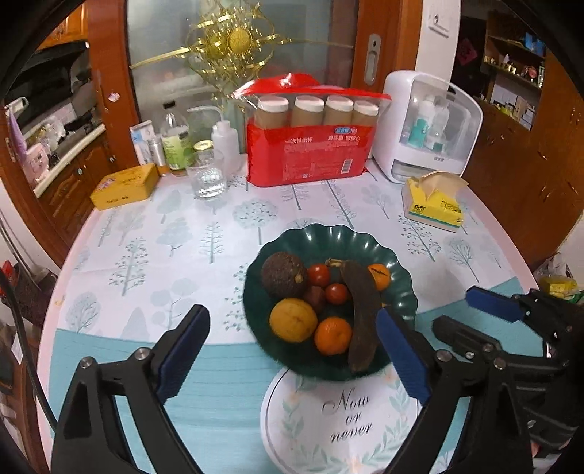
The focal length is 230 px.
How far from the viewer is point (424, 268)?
345mm

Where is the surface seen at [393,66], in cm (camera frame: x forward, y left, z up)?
(42.2, -28.7, 50.2)

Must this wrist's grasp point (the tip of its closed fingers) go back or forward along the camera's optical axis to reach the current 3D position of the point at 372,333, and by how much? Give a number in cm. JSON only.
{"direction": "forward", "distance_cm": 9.0}

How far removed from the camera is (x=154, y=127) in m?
0.480

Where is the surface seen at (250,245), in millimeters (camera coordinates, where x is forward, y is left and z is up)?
(367, 66, 3)

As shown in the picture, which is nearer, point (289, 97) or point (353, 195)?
point (289, 97)

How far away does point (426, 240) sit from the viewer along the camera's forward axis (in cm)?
38.7

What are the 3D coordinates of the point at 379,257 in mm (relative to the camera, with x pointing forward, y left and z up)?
(337, -141, -17)

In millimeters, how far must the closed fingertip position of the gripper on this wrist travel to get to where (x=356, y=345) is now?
136

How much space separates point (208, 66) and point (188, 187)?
1.086ft

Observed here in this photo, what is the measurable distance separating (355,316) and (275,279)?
0.103 m

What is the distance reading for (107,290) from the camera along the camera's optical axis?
29.0cm

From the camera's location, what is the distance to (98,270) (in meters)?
0.313

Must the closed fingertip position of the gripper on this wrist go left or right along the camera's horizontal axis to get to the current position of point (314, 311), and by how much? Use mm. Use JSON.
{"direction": "right", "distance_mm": 28}

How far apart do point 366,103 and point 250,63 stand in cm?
30.5

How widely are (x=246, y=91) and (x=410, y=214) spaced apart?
1.294 feet

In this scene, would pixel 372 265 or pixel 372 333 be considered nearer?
pixel 372 333

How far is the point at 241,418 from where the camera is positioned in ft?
0.649

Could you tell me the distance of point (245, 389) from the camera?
22.2 cm

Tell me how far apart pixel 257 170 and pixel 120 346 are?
405mm

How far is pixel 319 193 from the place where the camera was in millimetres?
469

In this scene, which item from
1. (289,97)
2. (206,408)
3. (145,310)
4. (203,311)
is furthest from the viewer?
(289,97)

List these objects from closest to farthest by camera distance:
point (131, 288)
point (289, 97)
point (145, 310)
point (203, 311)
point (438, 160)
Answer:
point (203, 311), point (145, 310), point (131, 288), point (289, 97), point (438, 160)

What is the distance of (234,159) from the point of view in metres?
0.490

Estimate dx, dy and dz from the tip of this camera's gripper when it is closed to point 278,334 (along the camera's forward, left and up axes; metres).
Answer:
(0.109, 0.014, -0.063)

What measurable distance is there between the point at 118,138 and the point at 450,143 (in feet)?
3.018

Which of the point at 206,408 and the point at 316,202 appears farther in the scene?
the point at 316,202
